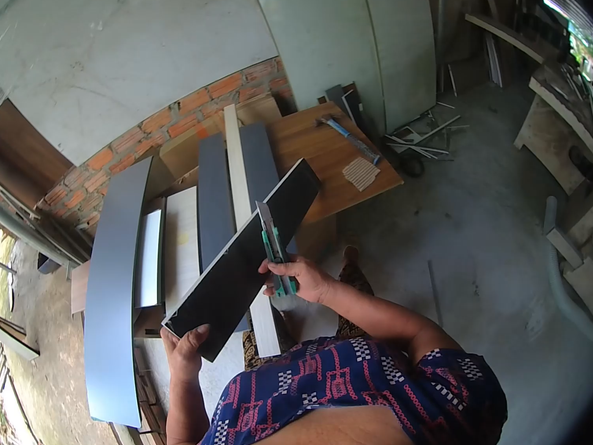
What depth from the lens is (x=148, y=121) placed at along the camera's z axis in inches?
36.28

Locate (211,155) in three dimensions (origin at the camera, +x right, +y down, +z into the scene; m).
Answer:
(-0.307, -0.240, 0.812)

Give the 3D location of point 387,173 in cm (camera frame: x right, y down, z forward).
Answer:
(27.5, -14.4, 68.4)

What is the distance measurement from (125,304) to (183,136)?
90.2cm

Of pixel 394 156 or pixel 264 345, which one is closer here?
pixel 264 345

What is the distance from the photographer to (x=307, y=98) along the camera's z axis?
106.6 centimetres

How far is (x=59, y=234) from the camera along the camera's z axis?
0.96 meters

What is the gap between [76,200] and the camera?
947 millimetres

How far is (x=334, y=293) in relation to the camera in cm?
38.7

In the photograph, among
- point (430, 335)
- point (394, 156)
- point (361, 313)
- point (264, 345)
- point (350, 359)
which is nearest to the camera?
point (350, 359)

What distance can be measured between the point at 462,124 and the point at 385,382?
2.32m

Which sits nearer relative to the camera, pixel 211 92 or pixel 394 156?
pixel 211 92

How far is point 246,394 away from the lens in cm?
24.3

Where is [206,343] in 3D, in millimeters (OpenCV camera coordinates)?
(-122, 174, 295)

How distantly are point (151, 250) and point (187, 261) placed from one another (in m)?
0.11

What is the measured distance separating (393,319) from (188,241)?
0.57 metres

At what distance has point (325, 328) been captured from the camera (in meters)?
1.05

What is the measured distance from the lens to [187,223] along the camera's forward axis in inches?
26.98

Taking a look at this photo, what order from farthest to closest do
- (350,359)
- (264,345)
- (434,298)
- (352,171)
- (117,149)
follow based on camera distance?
1. (434,298)
2. (117,149)
3. (352,171)
4. (264,345)
5. (350,359)

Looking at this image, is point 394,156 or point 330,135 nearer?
point 330,135

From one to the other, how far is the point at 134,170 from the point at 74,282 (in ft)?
2.08

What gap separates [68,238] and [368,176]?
1.70m

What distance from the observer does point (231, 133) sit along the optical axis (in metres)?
0.84
